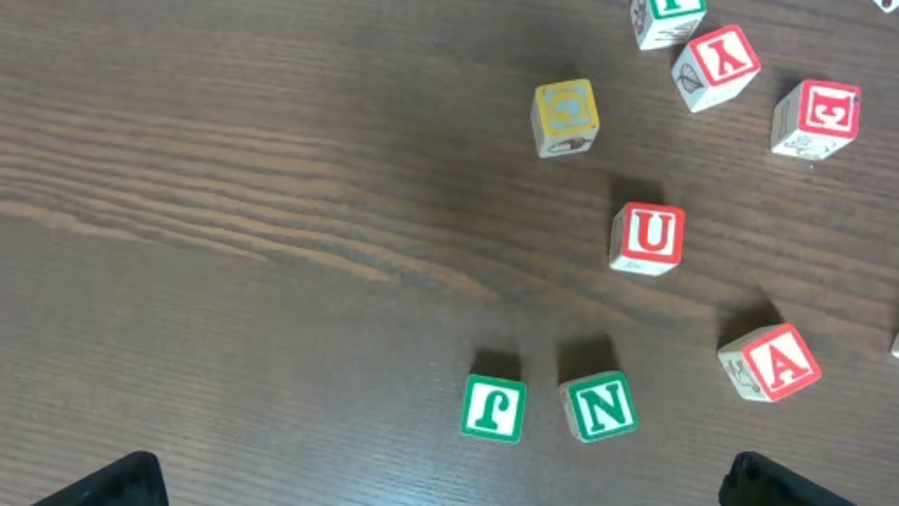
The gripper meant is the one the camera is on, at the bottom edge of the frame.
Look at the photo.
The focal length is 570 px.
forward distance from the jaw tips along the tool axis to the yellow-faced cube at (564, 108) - 25.2 centimeters.
